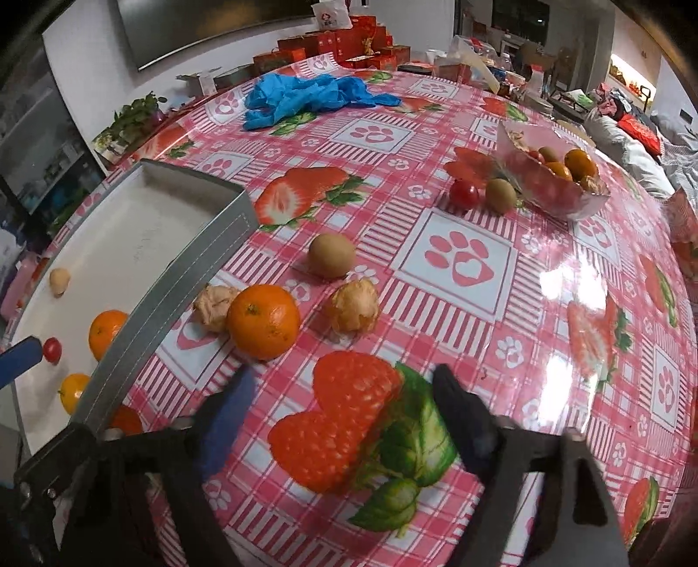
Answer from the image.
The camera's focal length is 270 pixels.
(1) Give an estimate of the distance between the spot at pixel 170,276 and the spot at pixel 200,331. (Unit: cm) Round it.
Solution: 4 cm
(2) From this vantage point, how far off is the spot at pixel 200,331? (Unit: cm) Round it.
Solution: 15 cm
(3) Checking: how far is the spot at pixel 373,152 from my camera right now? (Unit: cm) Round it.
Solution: 23 cm
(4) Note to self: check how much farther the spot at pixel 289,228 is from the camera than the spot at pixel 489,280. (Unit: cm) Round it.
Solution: 3 cm
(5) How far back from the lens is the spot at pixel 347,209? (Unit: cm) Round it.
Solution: 19 cm
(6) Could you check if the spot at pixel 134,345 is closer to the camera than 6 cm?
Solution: No
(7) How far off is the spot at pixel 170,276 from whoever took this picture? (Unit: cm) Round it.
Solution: 13 cm
